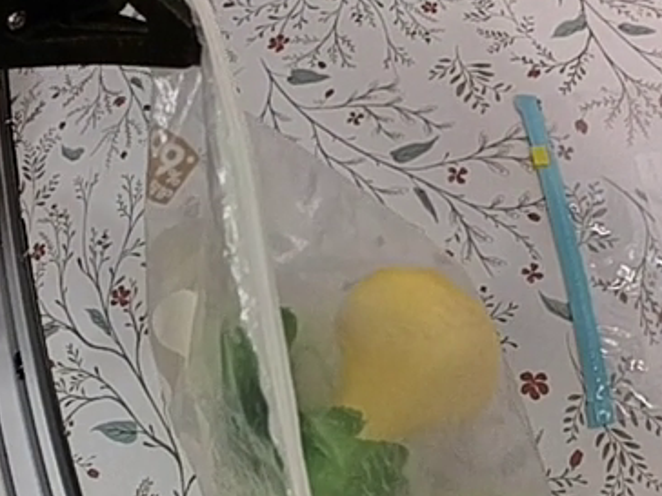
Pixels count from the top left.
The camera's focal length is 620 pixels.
**Which has more distance from the camera: the point at column 200, row 482 or the point at column 142, row 277? Answer in a sentence.**
The point at column 142, row 277 is farther.

**How far away does the point at column 555, row 278 sit from the point where this was shot? (Unit: centimeters) Answer in a sentence.**
I'd estimate 35.4 centimetres.

**how far away is the point at column 439, row 33 from the camera in this shot
(Unit: centimeters) Tell me briefly.**
Approximately 46.2 centimetres.

**How far does the camera sit from the point at column 291, row 17? (Unit: centimeters) Answer in a sentence.**
The camera is 50.1 centimetres from the point at column 291, row 17.

**How much distance separates the camera from the point at column 442, row 204? (Unit: centimeters) Answer in a sentence.**
It's 39.2 centimetres away.

**Using depth, how far is the point at column 200, row 482 from the point at column 555, row 278? (Unit: centimeters) Tell me briefly.**
Around 24.0 centimetres.

**how far is it the point at column 142, row 277 to the point at column 442, row 204
(Unit: centimeters) Tell me briefly.**
About 20.6 centimetres, straight-line.

